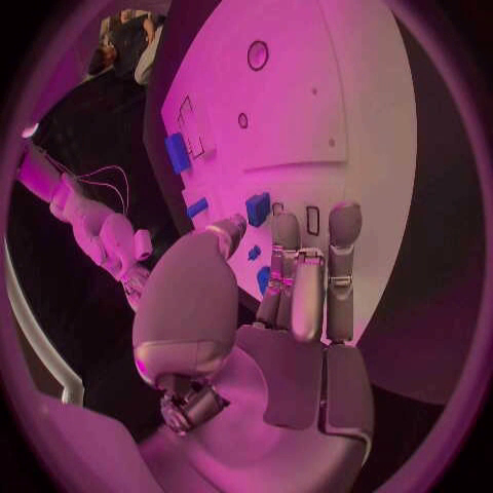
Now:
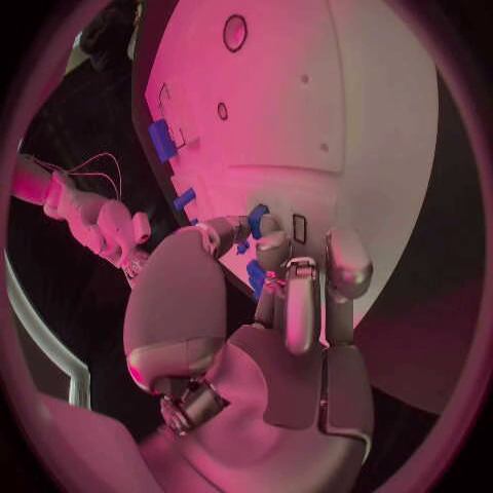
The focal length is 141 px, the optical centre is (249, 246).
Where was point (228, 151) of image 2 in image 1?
[246, 156]
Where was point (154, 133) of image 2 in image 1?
[170, 145]
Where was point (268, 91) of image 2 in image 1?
[285, 102]
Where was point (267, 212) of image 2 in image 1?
[282, 209]
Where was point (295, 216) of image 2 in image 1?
[308, 208]
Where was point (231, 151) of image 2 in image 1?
[249, 155]
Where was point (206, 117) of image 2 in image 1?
[226, 127]
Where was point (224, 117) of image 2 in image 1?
[244, 126]
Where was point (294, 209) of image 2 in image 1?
[307, 201]
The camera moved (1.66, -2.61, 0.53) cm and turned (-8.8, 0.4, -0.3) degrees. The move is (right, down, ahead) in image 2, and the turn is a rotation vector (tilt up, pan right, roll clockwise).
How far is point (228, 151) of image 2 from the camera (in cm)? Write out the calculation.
Same point in image 1: (246, 156)
Lens distortion: too large to triangulate
Estimated depth ~ 12.1 cm
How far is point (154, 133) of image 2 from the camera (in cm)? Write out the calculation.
Same point in image 1: (170, 145)
Lens distortion: too large to triangulate
Estimated depth ~ 17.2 cm
